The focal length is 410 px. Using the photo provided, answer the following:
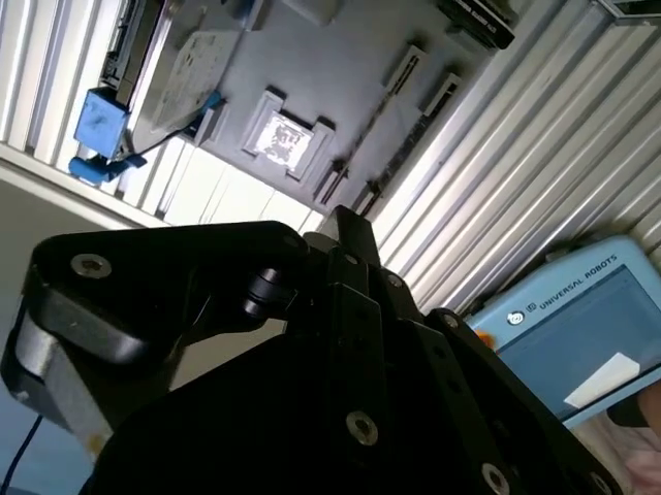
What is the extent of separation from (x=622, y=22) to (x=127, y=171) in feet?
1.372

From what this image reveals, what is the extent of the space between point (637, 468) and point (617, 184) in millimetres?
660

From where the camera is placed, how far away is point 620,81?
32.9 centimetres

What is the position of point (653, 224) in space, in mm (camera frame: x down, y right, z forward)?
(-22, 316, 394)

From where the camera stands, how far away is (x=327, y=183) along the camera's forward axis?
344 mm

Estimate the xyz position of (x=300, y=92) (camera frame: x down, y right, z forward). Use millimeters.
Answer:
(-124, -24, 327)

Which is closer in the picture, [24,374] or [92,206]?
[24,374]

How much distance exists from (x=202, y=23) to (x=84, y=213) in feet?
0.832

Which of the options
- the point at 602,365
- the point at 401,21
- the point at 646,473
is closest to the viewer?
the point at 401,21

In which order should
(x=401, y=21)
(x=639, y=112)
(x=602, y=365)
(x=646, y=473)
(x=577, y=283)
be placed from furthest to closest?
1. (x=646, y=473)
2. (x=602, y=365)
3. (x=577, y=283)
4. (x=639, y=112)
5. (x=401, y=21)

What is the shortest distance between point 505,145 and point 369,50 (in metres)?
0.145

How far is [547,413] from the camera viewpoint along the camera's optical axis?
0.091 m

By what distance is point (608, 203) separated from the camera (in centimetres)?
38.1

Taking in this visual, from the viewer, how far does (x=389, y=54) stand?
1.031 ft

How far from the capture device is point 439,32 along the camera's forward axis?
30.7 centimetres

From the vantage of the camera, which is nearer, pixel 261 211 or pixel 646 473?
pixel 261 211

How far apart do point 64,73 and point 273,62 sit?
0.561 feet

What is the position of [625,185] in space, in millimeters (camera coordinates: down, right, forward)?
(-57, 273, 373)

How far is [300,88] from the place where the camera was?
0.325 meters

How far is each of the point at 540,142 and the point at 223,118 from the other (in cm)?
27.2

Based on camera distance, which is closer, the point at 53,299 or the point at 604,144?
the point at 53,299

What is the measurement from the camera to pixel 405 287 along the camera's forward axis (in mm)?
125

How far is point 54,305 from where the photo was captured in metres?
0.067
